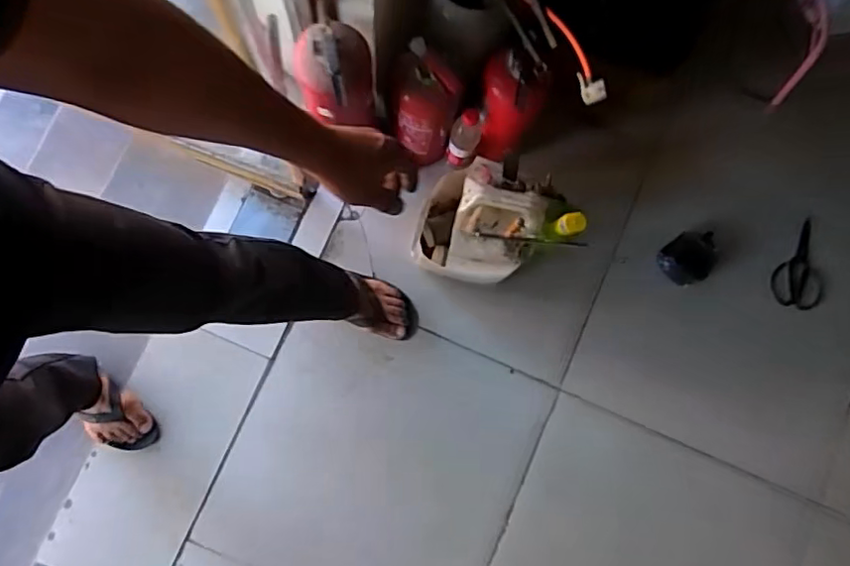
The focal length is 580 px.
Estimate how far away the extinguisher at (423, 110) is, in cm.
115.2
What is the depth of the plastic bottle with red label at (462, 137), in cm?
117.9
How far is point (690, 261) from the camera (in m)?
1.240
